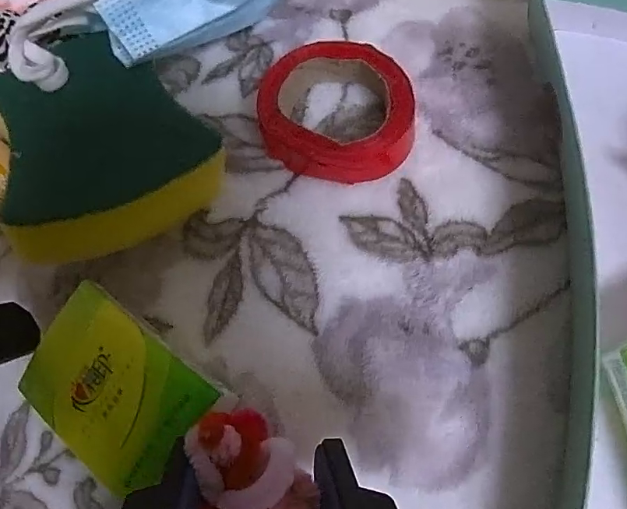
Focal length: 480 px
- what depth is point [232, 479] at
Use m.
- Approx. 0.099 meters
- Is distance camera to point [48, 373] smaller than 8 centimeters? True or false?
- False
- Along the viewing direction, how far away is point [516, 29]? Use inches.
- Approx. 6.9 inches
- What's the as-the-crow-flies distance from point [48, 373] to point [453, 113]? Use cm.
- Approx. 16.7 centimeters
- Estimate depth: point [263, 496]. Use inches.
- Approx. 3.8 inches
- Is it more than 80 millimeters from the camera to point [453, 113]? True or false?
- True
